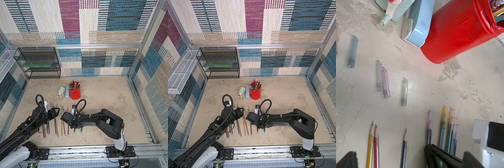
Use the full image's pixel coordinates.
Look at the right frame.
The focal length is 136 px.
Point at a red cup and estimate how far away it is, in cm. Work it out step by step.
Position in the image: (460, 33)
Edge pixels: (450, 0), (473, 47)
Size in pixels = √((473 − 450)² + (47 − 0)²) = 52 px
True size ≈ 9.5 cm
Depth = focal length × true size / size in pixels = 136 × 9.5 / 52 = 24.8 cm
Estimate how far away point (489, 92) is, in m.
0.497
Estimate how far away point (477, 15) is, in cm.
21.3
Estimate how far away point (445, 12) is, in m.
0.267
